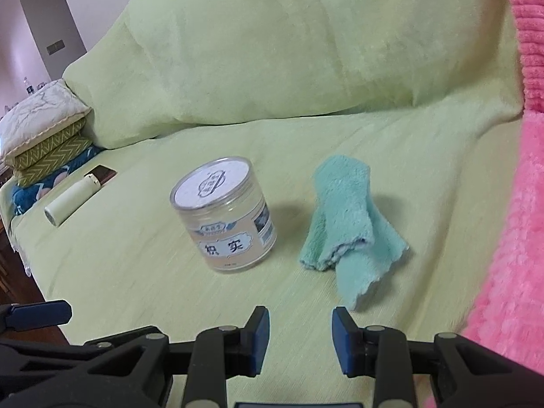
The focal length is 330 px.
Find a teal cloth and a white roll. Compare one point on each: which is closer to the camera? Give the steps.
Teal cloth: pixel (351, 239), depth: about 25.2 cm
White roll: pixel (71, 199), depth: about 73.3 cm
Compare the depths: 25.2 < 73.3
Closer: teal cloth
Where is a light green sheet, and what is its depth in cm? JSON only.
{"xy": [427, 36], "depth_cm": 39.4}
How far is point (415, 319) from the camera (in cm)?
23.3
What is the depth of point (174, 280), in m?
0.343
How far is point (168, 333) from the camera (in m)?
0.287
